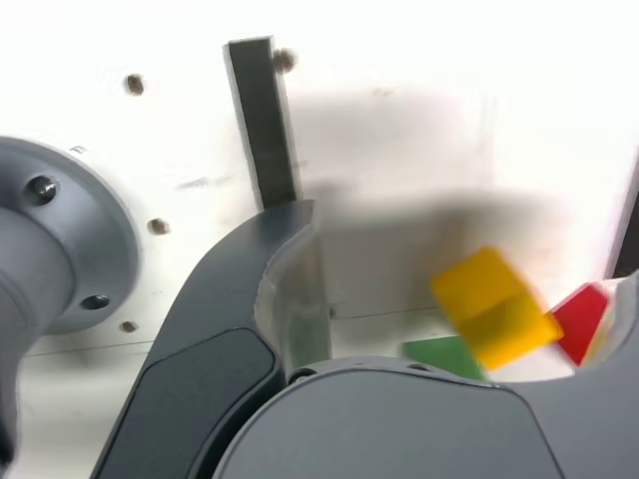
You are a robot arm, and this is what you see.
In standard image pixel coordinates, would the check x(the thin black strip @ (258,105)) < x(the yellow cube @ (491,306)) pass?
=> Yes.
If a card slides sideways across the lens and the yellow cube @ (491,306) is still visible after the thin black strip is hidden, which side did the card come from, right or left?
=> Left.
